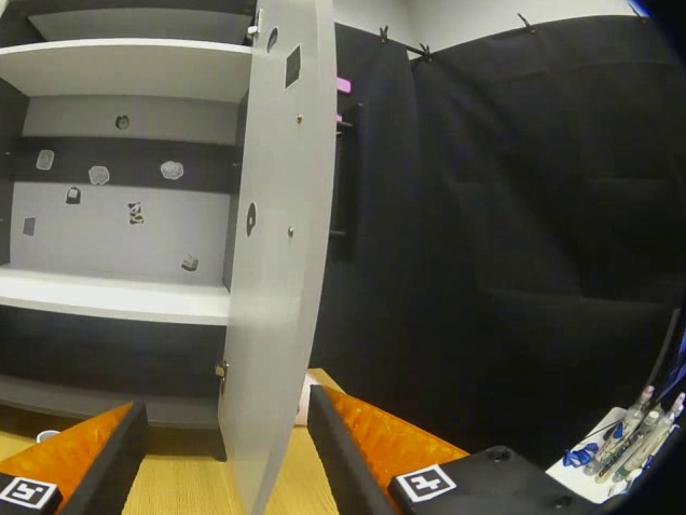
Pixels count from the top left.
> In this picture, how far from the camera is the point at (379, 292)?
It's about 118.1 cm away.
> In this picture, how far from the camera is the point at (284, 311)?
It's about 26.7 cm away.
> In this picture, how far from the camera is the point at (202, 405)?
It's about 53.1 cm away.
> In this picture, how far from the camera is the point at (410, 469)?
It's about 8.8 cm away.
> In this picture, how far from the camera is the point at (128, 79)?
It's about 50.6 cm away.
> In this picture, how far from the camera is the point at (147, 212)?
It's about 65.6 cm away.
